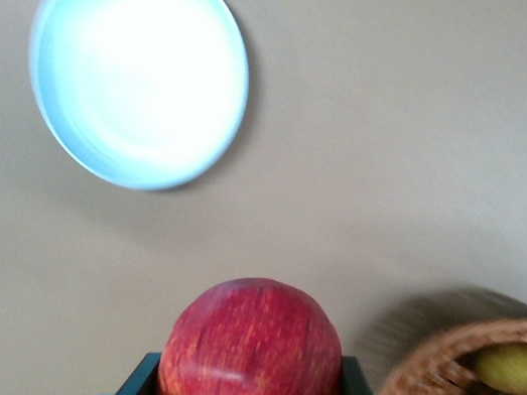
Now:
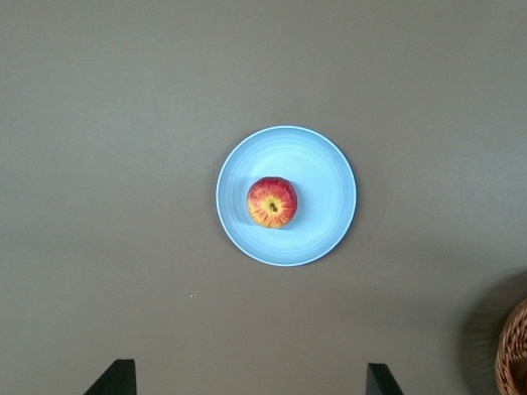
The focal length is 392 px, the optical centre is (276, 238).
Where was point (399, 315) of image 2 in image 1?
hidden
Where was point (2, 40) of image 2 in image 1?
out of view
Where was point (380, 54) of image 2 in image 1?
out of view
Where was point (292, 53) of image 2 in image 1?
out of view
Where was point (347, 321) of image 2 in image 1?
[199, 289]
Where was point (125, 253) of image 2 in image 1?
out of view
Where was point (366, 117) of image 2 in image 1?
out of view
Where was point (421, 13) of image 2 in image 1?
out of view
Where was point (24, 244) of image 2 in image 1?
out of view
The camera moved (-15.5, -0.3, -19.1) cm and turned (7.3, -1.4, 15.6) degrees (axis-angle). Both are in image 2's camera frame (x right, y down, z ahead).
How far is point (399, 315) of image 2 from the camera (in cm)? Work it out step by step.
Match in image 1: hidden, so can't triangulate
Depth by eye ≈ 58.8 cm
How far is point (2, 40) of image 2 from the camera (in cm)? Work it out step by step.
Match in image 1: out of view, so can't triangulate
Depth by eye ≈ 58.0 cm
